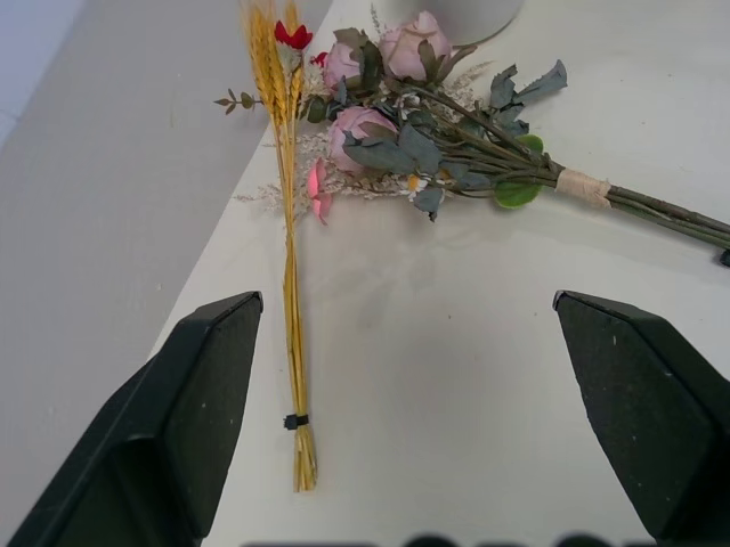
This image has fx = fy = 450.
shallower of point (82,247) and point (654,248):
Point (654,248).
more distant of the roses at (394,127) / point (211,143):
Point (211,143).
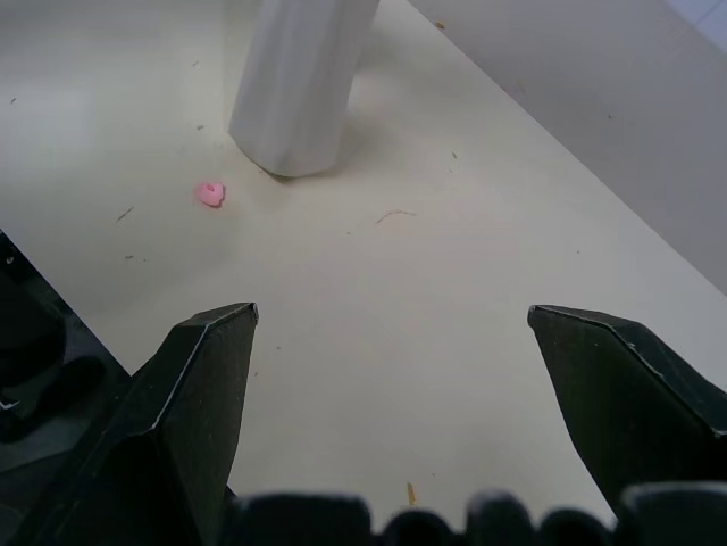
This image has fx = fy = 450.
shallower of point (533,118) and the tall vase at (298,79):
The tall vase at (298,79).
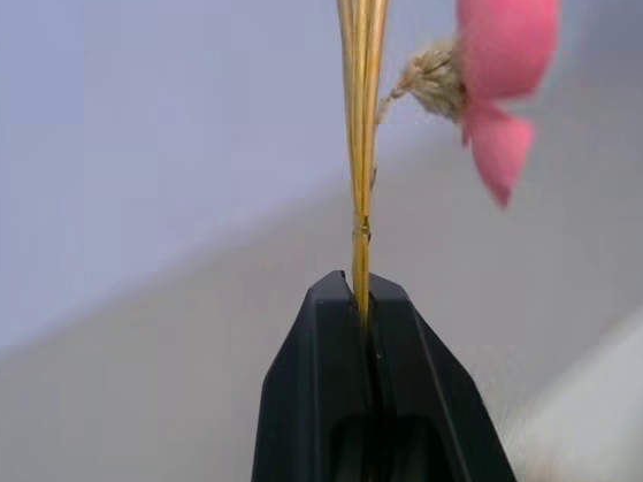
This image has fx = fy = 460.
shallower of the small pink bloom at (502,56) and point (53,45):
The small pink bloom at (502,56).
